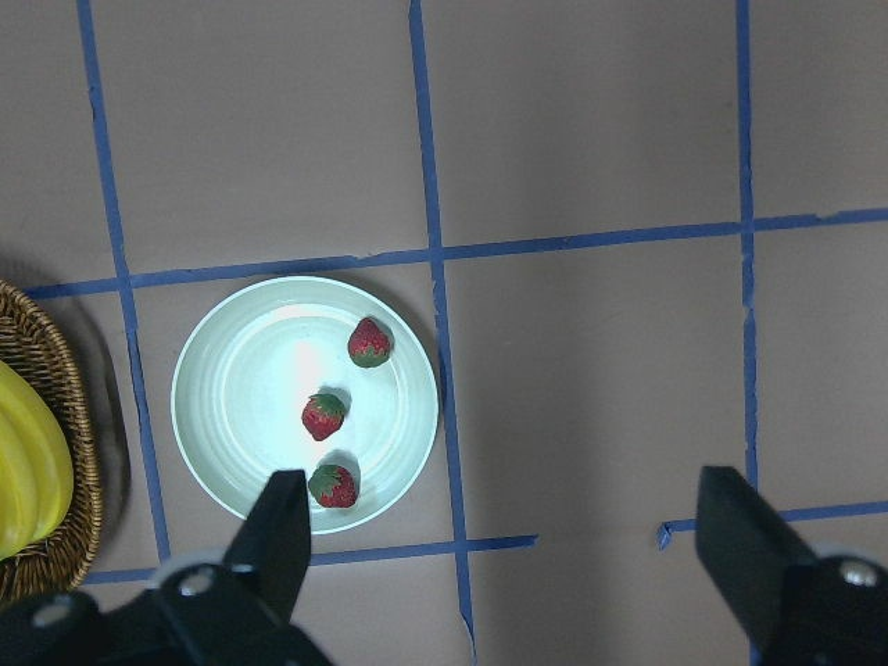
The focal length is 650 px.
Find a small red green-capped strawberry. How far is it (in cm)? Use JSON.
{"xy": [330, 484], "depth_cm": 48.5}
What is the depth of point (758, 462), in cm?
52.1
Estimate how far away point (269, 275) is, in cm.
49.4
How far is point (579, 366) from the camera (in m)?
0.508
